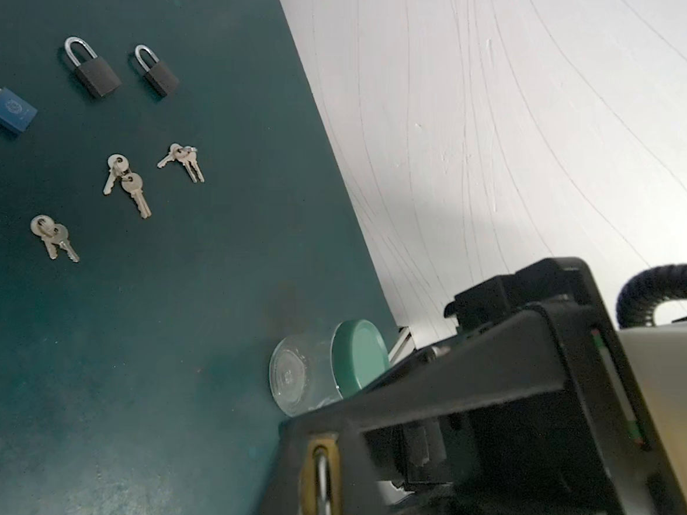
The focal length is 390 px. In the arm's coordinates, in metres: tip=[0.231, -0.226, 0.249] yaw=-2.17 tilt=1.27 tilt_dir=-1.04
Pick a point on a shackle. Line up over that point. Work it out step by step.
Shackle: at (320, 499)
Going straight down, the gripper lands at: (314, 451)
Offset right in the picture ≈ -0.003 m
Offset up in the picture ≈ -0.009 m
Picture right, in the arm's axes = (cos(yaw), sin(yaw)) = (cos(-2.17), sin(-2.17)) = (-0.564, -0.826)
Picture up, in the arm's axes = (-sin(yaw), cos(yaw)) = (0.826, -0.564)
Move = offset right × picture right + offset up × picture up = -0.003 × (-0.564, -0.826) + (-0.009) × (0.826, -0.564) = (-0.006, 0.008) m
Target = tip + move = (0.231, -0.226) + (-0.006, 0.008) = (0.225, -0.218) m
Distance to move = √((-0.006)² + 0.008²) = 0.010 m
Already lined up (within 0.02 m)? 0.010 < 0.02, so yes
